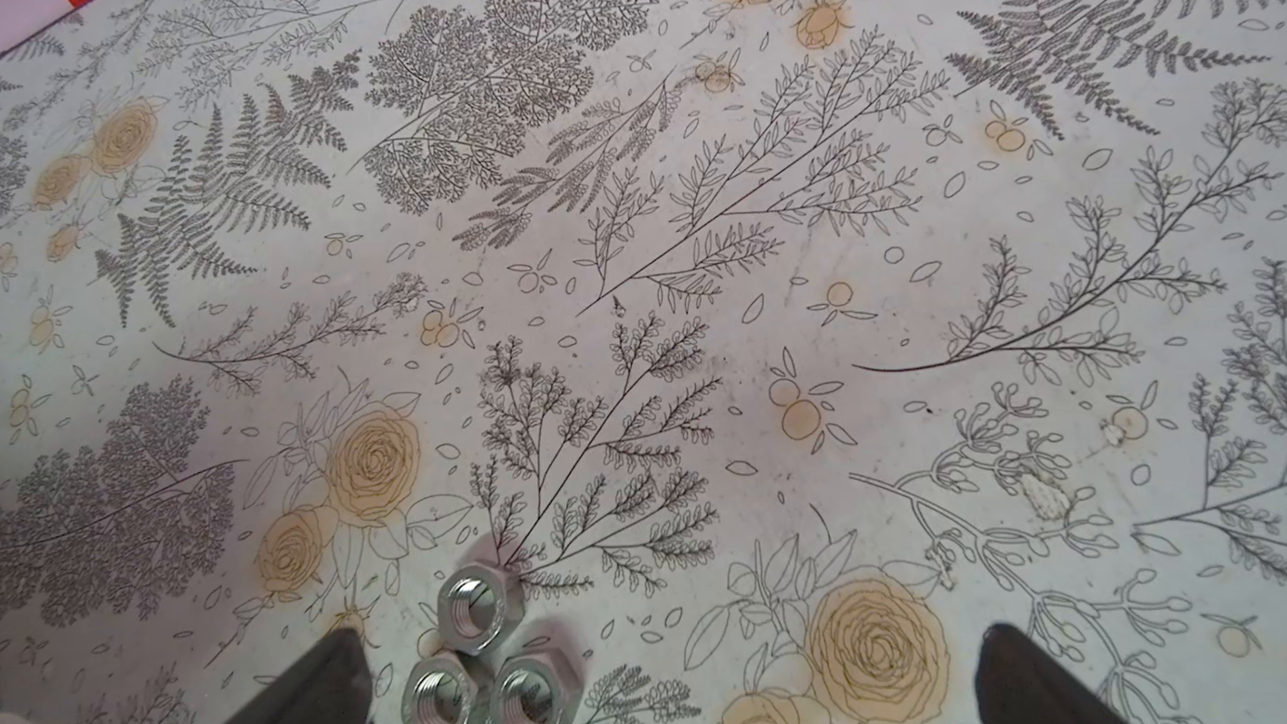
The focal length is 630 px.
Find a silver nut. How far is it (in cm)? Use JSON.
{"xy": [538, 689], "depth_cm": 19.5}
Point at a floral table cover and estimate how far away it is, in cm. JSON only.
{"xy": [773, 201], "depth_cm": 23.3}
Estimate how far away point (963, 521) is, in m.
0.186
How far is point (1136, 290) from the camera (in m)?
0.195
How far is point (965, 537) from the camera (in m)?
0.185
